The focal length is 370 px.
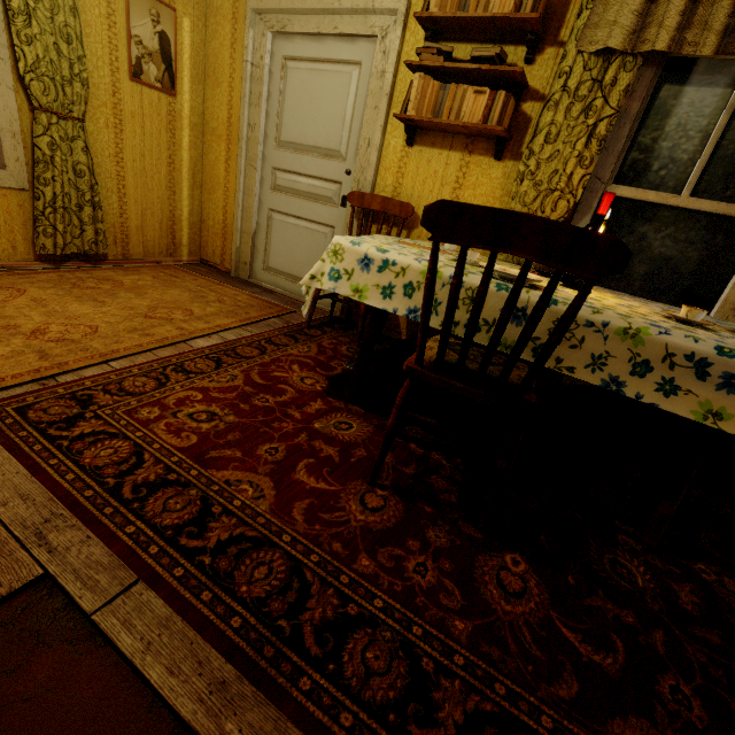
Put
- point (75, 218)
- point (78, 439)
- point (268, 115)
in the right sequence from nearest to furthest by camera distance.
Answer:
point (78, 439), point (75, 218), point (268, 115)

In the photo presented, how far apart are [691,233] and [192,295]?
3.60m

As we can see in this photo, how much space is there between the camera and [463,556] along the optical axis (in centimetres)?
129

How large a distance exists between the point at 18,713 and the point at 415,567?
98 cm

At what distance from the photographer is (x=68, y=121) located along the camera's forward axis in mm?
2773

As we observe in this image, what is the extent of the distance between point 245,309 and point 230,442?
181 cm

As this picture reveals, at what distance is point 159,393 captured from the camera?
1787 mm

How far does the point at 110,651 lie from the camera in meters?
0.87

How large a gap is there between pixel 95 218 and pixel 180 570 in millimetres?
3299

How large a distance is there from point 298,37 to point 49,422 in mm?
3453

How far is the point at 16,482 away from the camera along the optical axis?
1196mm

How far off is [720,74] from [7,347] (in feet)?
13.2

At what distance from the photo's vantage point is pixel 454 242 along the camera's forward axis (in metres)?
1.10

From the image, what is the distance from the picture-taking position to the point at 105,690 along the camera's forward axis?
0.81 meters

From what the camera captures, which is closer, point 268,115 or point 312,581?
point 312,581

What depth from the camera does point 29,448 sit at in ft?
4.33

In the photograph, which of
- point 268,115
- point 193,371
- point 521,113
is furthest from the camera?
point 268,115

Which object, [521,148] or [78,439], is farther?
[521,148]

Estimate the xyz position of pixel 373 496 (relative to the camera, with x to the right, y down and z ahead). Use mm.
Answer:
(25, 515, 1464)

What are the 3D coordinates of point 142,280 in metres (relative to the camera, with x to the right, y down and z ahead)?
(-1.98, -0.76, 3.24)

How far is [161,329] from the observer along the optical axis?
95.7 inches

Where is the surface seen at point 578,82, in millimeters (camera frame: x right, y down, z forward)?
(1215, -1646, 2119)
